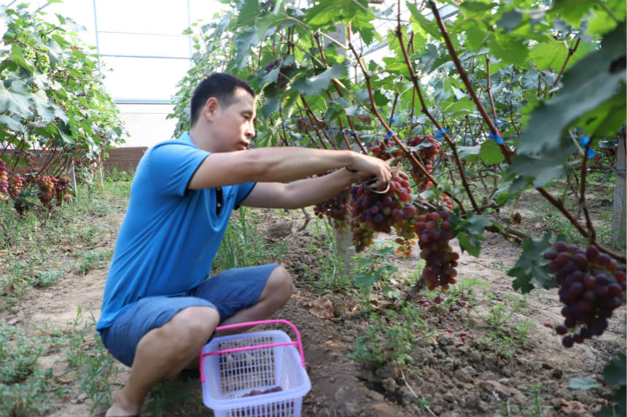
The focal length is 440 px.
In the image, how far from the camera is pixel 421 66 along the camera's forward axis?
219cm

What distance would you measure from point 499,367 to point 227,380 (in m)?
1.26

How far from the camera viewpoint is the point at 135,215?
204 cm

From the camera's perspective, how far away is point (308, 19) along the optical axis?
1.68m

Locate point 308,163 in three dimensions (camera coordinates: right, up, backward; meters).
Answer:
(-0.02, 0.17, -1.73)

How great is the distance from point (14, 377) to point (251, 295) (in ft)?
3.94

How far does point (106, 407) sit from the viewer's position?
1970 mm

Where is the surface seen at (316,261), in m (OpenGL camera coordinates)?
(0.02, -0.40, -3.33)

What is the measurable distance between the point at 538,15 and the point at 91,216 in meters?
5.93

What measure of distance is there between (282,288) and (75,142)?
4.76 m

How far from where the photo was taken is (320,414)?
6.02 feet

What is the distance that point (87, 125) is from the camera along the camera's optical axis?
5051mm

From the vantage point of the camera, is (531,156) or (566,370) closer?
(531,156)

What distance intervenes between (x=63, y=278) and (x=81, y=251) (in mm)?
638

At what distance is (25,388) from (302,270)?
5.72 ft

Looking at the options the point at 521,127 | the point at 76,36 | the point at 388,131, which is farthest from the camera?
the point at 76,36

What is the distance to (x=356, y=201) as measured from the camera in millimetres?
1748

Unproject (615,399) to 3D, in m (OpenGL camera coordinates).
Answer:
(0.84, -0.53, -1.24)

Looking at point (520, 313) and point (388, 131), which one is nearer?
point (388, 131)

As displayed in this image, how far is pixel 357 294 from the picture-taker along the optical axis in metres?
2.72

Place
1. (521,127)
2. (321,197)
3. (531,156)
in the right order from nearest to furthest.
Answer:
(531,156) → (321,197) → (521,127)

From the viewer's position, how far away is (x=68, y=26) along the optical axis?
182 inches

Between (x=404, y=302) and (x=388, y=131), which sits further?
(x=404, y=302)
